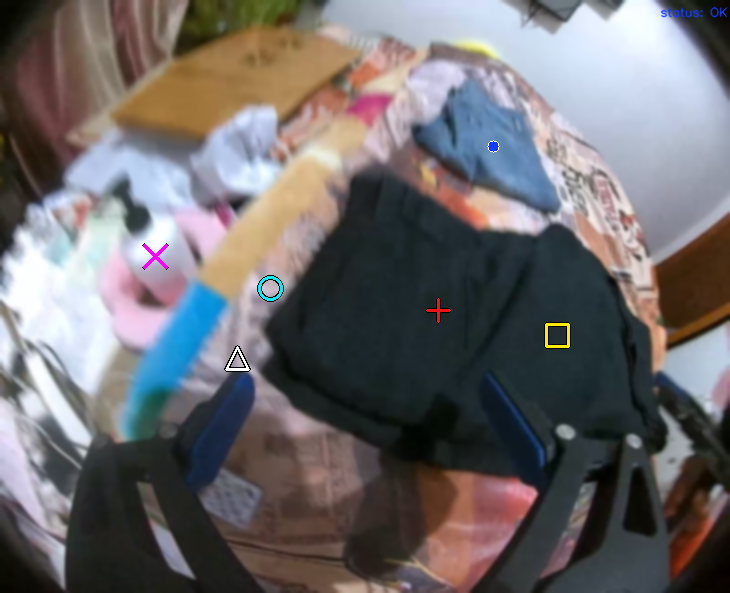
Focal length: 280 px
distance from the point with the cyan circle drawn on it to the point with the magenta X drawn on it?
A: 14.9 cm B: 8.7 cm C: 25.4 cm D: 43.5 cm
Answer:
A
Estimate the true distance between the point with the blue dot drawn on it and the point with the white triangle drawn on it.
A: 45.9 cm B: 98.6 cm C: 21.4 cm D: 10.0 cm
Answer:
A
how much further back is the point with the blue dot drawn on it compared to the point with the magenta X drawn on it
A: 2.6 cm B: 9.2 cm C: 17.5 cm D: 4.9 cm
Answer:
C
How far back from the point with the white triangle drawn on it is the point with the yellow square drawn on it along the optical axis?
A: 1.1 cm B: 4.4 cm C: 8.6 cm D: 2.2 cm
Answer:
B
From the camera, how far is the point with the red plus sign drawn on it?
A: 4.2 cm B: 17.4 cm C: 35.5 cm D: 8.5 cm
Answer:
B
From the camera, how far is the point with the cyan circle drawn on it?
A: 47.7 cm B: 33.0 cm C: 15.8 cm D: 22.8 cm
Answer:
C
